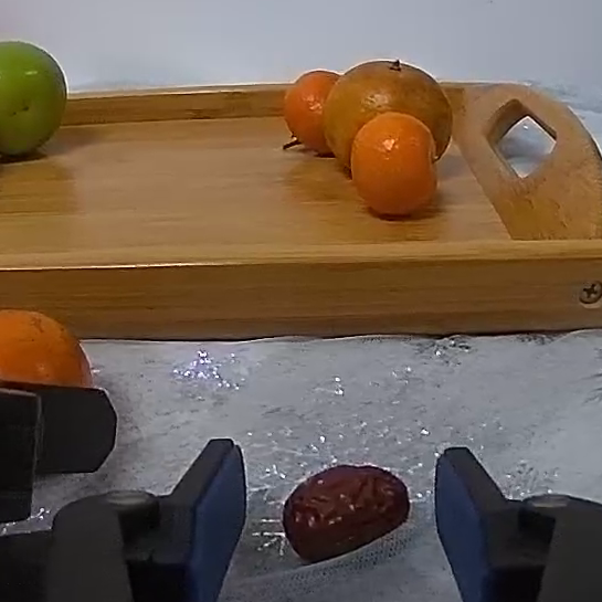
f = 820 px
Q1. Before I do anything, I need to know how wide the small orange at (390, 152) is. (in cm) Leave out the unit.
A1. 3.0

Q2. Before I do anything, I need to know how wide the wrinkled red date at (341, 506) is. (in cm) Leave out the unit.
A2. 1.7

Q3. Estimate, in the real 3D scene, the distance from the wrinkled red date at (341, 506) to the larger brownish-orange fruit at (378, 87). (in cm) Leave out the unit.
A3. 20.3

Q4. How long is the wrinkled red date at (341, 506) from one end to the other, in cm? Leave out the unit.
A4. 2.6

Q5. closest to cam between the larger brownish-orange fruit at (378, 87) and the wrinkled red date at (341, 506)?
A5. wrinkled red date

